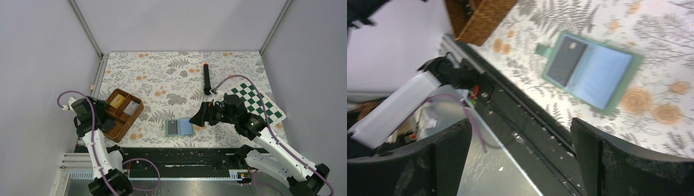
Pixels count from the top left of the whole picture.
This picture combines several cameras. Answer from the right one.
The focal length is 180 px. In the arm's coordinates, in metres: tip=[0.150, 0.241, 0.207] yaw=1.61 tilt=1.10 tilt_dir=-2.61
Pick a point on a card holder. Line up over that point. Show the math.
Card holder: pixel (591, 70)
Going straight down, the gripper lands at: (603, 113)
Error right in the image ≈ -0.016 m
Error up in the image ≈ 0.073 m
Image right, in the arm's axes = (cos(yaw), sin(yaw)) = (cos(1.61), sin(1.61)) = (-0.039, 0.999)
Image up, in the arm's axes = (-sin(yaw), cos(yaw)) = (-0.999, -0.039)
Move = error right · image right + error up · image up = -0.016 · (-0.039, 0.999) + 0.073 · (-0.999, -0.039) = (-0.072, -0.019) m
New position = tip + move = (0.150, 0.241) + (-0.072, -0.019) = (0.078, 0.222) m
Length of the move = √((-0.072)² + (-0.019)²) = 0.074 m
Already lined up (within 0.02 m)? 0.074 ≥ 0.02, so no
